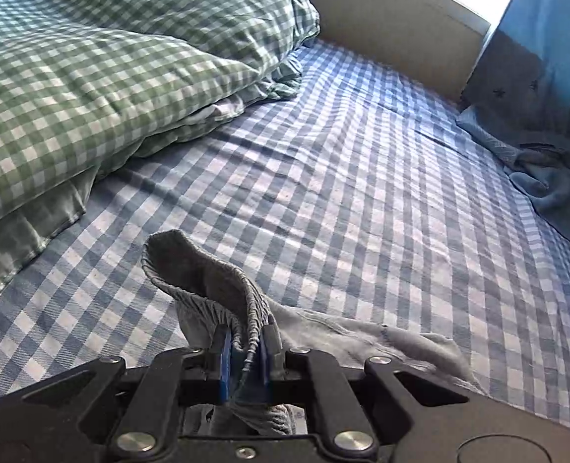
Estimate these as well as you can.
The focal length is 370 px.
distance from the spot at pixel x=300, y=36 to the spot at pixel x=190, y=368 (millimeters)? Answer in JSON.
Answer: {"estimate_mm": 626}
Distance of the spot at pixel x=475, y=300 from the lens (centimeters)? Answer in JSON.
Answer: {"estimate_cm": 44}
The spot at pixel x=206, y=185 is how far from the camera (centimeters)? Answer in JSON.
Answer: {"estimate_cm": 41}
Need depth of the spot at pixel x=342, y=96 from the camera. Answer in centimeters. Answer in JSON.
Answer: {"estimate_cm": 72}
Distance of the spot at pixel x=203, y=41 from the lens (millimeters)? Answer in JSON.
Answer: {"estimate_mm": 440}
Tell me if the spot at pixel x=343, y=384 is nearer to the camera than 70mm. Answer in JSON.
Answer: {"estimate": false}
